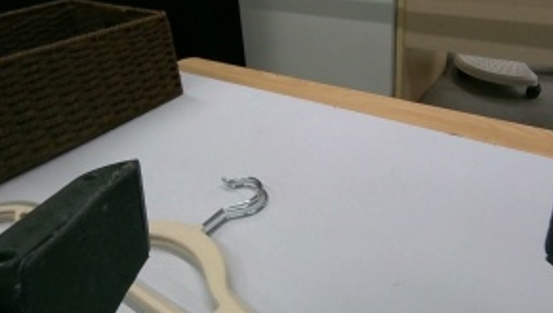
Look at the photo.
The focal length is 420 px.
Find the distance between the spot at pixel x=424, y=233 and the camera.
Approximately 12.9in.
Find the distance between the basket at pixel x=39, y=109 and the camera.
Approximately 18.6in.
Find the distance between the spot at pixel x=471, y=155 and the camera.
Approximately 16.1in.
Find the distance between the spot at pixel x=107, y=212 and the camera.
Approximately 3.1in.
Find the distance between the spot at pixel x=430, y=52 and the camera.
Approximately 70.2in.
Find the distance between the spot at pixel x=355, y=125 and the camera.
Approximately 19.3in.
